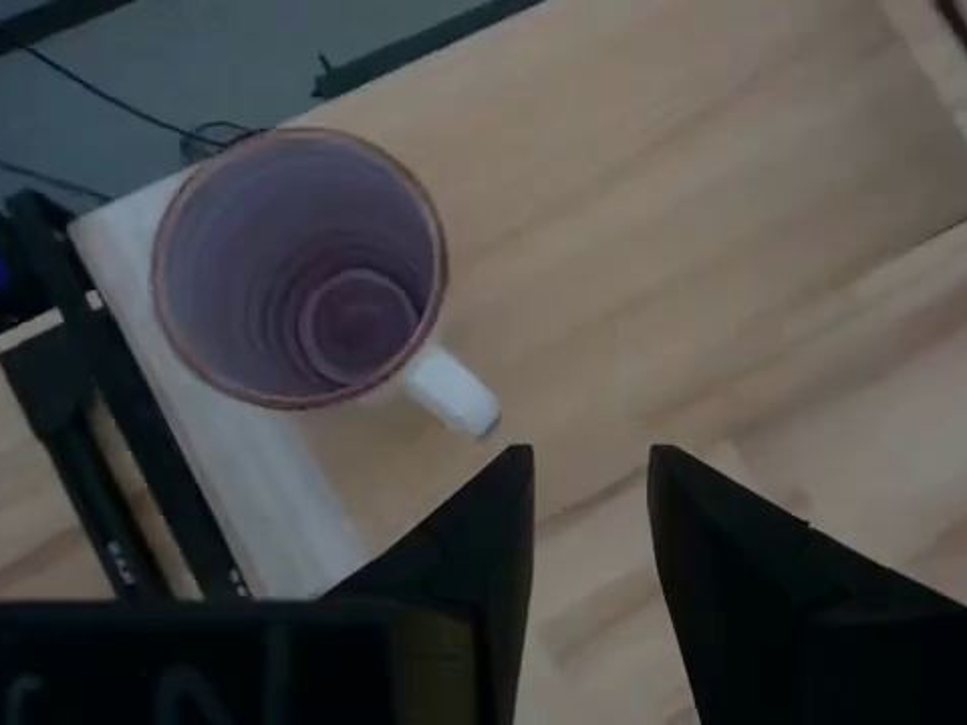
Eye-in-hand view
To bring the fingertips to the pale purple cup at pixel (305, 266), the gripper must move 9.9 cm to the left, 0.7 cm up and 14.9 cm forward.
